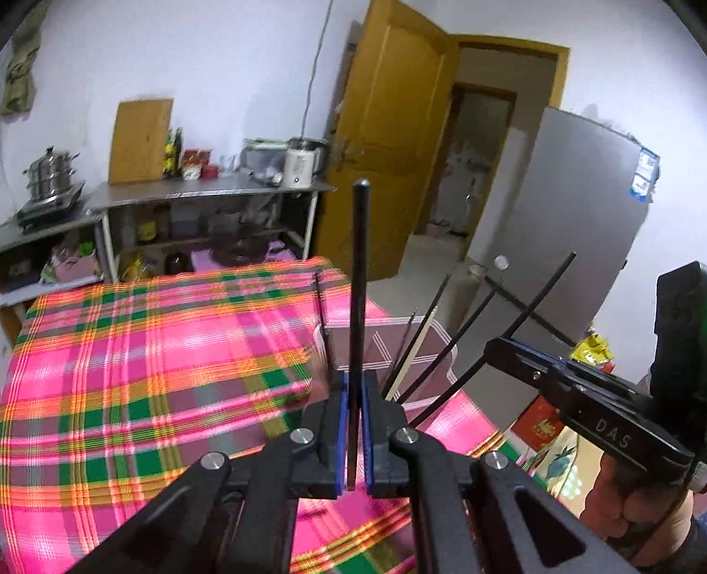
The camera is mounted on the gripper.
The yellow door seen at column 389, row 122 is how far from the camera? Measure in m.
Close to 1.50 metres.

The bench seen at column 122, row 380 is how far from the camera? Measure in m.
Close to 0.29 metres.

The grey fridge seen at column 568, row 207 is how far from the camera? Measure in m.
Close to 0.78 metres.

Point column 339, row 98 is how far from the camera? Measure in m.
Close to 1.44 metres.

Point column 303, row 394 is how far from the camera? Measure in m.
Close to 0.37 metres.

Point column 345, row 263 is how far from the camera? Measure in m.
Close to 1.90 metres.

